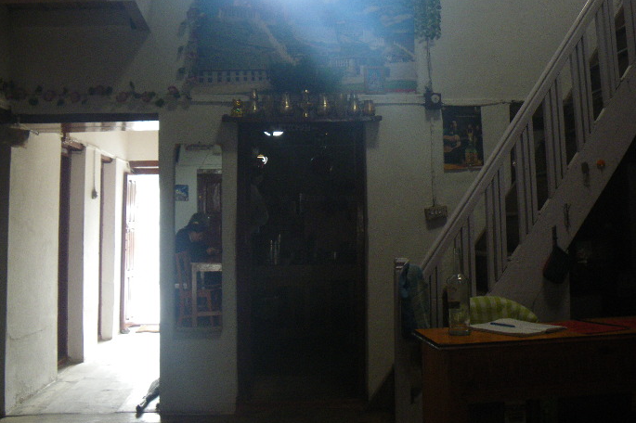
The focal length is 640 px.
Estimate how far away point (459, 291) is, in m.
2.139
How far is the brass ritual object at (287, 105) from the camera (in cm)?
415.1
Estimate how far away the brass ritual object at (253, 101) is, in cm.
414.7
